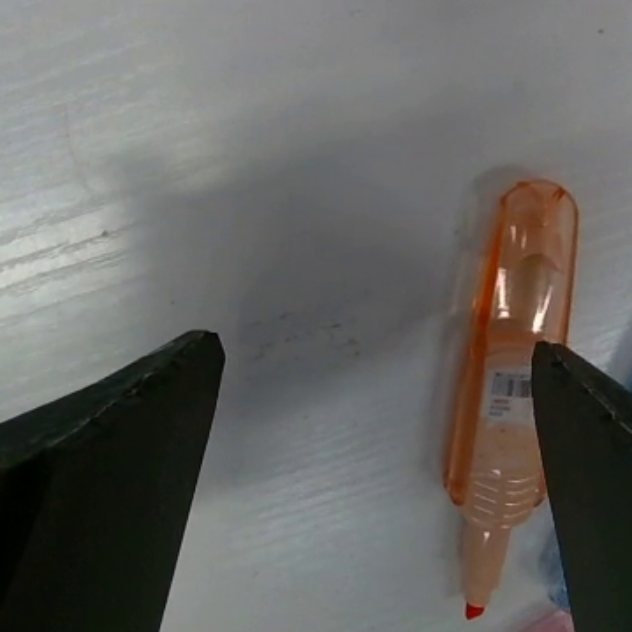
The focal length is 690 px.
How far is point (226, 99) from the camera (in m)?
0.16
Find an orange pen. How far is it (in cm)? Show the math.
Position in the image: (523, 305)
Endpoints: (476, 614), (537, 180)
Span in pixels = sqrt((537 - 476)^2 + (614 - 180)^2) = 438 px
Actual span ≈ 11.9 cm
Depth = focal length * actual span / span in pixels = 690 * 11.9 / 438 = 18.7 cm
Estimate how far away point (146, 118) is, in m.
0.15
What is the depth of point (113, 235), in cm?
15.8
